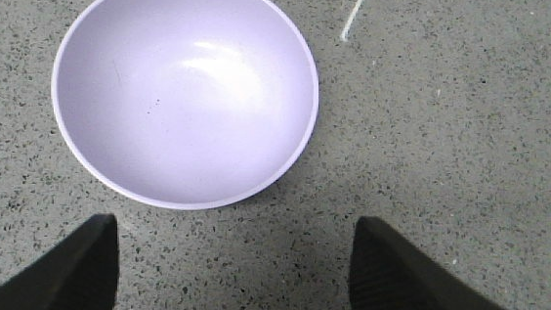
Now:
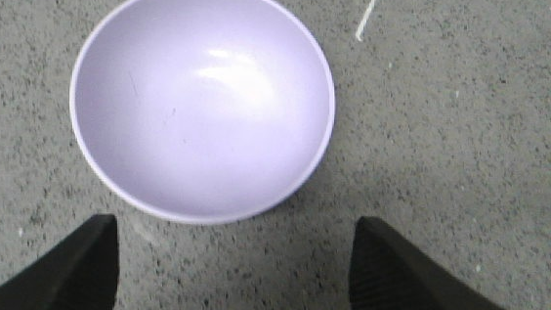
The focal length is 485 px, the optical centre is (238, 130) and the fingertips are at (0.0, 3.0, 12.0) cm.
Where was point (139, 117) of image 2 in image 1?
[122, 107]
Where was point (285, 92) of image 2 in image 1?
[270, 85]
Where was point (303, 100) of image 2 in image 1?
[287, 92]
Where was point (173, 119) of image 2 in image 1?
[157, 109]
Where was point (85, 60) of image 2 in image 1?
[69, 44]
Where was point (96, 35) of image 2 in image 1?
[80, 22]
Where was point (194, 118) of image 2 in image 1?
[178, 109]
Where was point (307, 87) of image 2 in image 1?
[292, 82]
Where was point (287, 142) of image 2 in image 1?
[270, 134]
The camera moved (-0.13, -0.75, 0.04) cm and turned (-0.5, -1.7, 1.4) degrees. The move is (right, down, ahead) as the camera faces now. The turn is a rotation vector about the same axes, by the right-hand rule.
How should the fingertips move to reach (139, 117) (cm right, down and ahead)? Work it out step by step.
Match in image 1: (122, 107)
Lens distortion: small, but the parallax is too slight for a reliable depth
Depth by eye ~ 27.9 cm
Right of the camera = (x - centre x) * depth / focal length = (139 - 238) * 27.9 / 485 = -5.7 cm
Down from the camera = (y - centre y) * depth / focal length = (117 - 130) * 27.9 / 485 = -0.7 cm
Offset = (right, down, depth) - fingertips = (-5.7, -0.7, 27.9) - (0.0, 3.0, 12.0) = (-5.7, -3.7, 15.9) cm
Would the fingertips close on that exact spot? no
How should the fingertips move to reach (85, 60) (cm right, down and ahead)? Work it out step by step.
Match in image 1: (69, 44)
Lens distortion: small, but the parallax is too slight for a reliable depth
Depth by eye ~ 24.9 cm
Right of the camera = (x - centre x) * depth / focal length = (85 - 238) * 24.9 / 485 = -7.9 cm
Down from the camera = (y - centre y) * depth / focal length = (60 - 130) * 24.9 / 485 = -3.6 cm
Offset = (right, down, depth) - fingertips = (-7.9, -3.6, 24.9) - (0.0, 3.0, 12.0) = (-7.9, -6.6, 12.9) cm
Would the fingertips close on that exact spot? no
